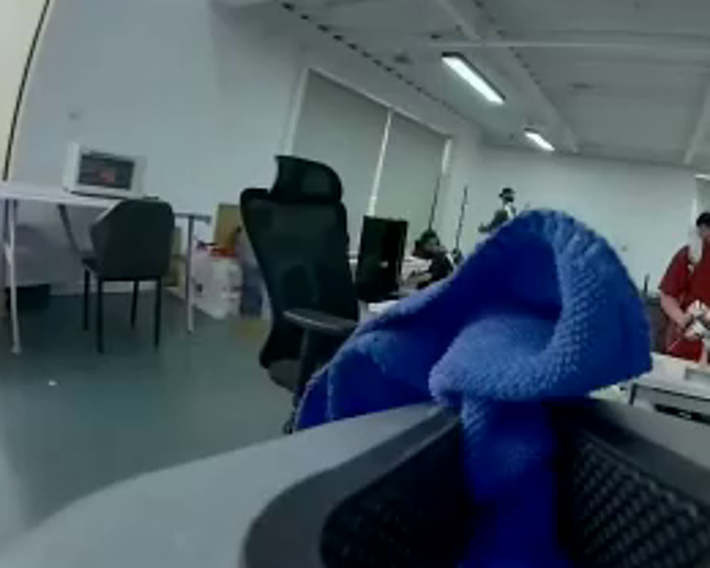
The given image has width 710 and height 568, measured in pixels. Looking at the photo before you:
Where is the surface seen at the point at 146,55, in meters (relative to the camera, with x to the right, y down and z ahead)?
(-1.683, -1.605, 2.906)

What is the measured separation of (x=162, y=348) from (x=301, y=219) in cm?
136.6

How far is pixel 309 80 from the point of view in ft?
13.425

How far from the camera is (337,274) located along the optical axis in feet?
5.556

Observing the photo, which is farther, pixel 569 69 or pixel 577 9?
pixel 569 69

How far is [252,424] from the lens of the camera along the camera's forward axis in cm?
185.4

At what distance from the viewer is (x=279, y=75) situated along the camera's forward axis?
3.784 metres

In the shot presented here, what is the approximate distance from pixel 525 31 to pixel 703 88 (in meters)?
1.858

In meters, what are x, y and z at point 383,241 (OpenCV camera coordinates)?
(0.323, -0.490, 4.910)

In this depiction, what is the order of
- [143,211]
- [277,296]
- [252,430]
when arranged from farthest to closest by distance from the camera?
[143,211] → [252,430] → [277,296]

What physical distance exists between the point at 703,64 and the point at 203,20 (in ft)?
13.668

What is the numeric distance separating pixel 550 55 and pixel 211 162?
3.182m

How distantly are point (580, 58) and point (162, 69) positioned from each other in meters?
3.525

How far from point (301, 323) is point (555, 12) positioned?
2.766 m

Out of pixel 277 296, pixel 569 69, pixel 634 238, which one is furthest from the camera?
pixel 634 238

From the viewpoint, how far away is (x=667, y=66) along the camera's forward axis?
8.130ft

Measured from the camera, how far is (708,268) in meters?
1.437

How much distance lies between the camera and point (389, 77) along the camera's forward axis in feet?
15.715

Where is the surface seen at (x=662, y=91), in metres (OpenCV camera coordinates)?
(2.914, -1.856, 2.965)

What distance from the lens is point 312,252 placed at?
1.617 meters

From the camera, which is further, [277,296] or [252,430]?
[252,430]

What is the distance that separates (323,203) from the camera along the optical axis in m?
1.709
